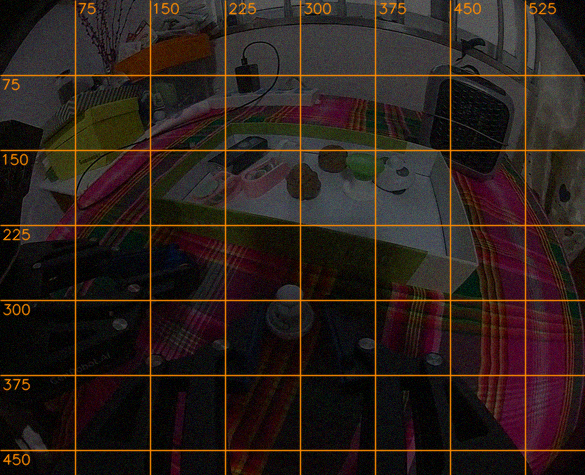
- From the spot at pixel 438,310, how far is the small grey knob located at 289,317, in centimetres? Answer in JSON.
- {"value_cm": 9.6}
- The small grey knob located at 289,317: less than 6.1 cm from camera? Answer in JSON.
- {"value": false}
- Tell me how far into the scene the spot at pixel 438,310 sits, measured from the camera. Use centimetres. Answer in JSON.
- {"value_cm": 11.7}
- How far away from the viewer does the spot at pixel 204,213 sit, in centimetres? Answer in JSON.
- {"value_cm": 14.2}
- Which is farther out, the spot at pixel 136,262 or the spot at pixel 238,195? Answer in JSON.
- {"value": "spot at pixel 238,195"}
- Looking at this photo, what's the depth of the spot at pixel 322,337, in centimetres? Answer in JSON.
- {"value_cm": 11.6}
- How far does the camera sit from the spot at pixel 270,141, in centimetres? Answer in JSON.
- {"value_cm": 24.0}
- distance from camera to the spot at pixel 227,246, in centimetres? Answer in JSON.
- {"value_cm": 16.0}
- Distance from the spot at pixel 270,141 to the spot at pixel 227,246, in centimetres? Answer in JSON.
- {"value_cm": 14.6}
